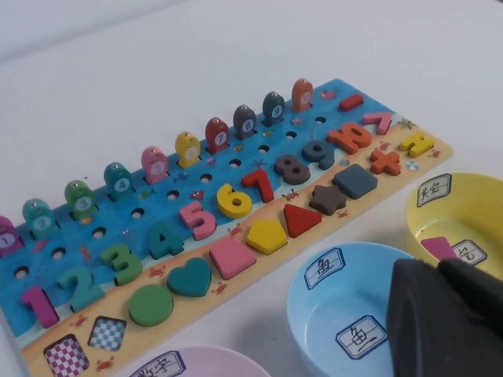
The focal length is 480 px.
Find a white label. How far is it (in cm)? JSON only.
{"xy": [364, 335], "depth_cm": 36.1}
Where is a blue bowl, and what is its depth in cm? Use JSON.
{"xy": [339, 290], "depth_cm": 38.2}
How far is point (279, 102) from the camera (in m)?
0.533
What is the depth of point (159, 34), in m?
0.707
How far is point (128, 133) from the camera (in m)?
0.547
